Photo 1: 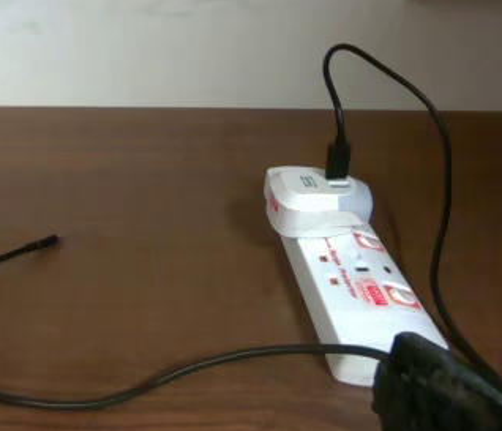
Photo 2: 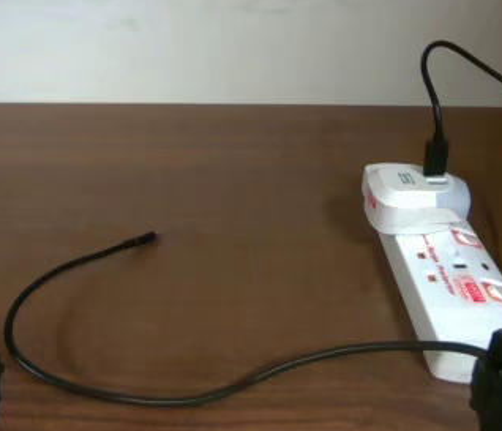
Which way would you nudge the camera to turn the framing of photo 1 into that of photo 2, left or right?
left
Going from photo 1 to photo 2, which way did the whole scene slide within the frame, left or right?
right
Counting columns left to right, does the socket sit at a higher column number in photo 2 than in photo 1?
yes
